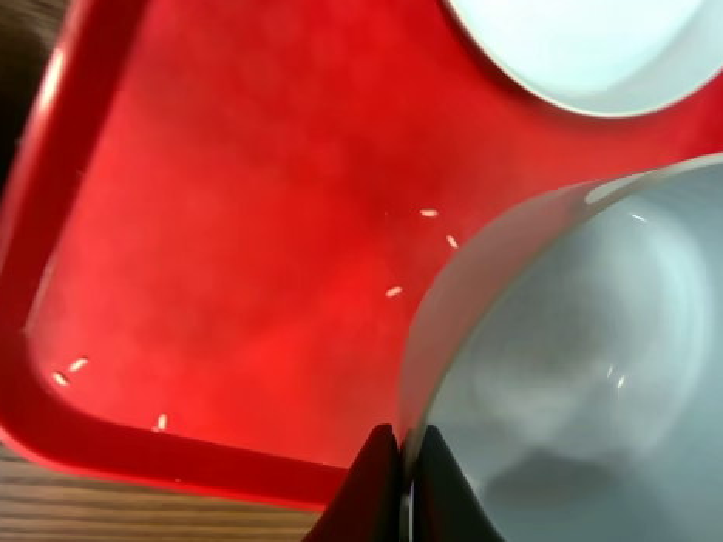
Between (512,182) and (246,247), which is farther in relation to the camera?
(512,182)

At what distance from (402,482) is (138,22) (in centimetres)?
16.3

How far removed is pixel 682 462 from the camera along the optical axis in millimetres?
133

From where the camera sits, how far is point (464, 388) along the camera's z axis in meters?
0.129

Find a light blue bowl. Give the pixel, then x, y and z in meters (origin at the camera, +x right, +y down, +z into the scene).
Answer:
(657, 348), at (0.085, 0.022, 0.136)

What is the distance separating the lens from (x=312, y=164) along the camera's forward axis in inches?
7.63

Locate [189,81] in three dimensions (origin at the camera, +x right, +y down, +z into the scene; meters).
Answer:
(-0.058, -0.064, 0.175)

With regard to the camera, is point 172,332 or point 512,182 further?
point 512,182

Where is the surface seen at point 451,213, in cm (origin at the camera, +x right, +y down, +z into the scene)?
(3.9, -2.5, 21.4)

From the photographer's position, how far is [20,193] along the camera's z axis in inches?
6.28

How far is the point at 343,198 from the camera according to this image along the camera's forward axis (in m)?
0.200

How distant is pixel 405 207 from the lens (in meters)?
0.208

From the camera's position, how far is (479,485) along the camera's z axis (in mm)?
133

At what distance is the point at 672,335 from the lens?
0.134 meters

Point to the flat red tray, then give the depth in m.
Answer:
(209, 209), 0.189 m

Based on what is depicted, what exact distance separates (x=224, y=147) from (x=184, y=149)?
13 mm

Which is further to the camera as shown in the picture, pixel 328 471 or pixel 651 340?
pixel 328 471

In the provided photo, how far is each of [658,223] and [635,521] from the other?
83mm

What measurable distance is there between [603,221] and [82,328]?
0.177m
